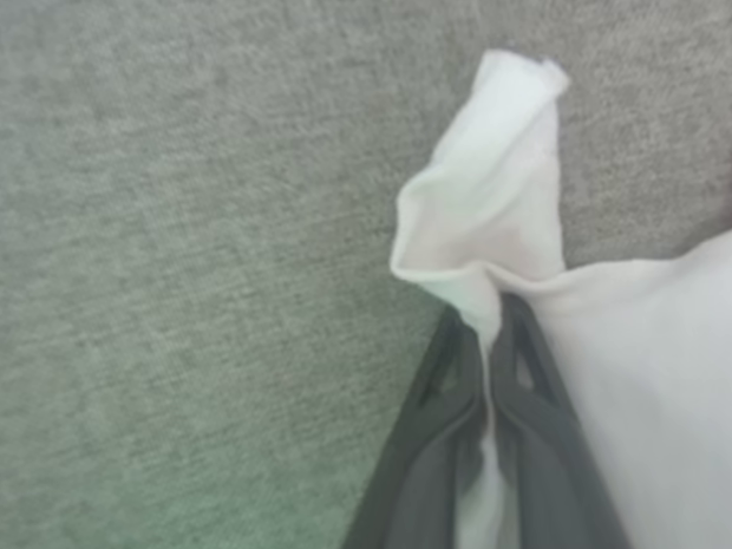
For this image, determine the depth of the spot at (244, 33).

92 mm

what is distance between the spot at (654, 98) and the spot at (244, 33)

64 mm

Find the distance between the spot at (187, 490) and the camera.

99 mm

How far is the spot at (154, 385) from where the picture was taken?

98 mm

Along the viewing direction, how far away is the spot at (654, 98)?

85 mm

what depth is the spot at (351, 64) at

90 mm

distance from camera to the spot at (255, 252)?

94 mm

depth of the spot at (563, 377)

86 mm

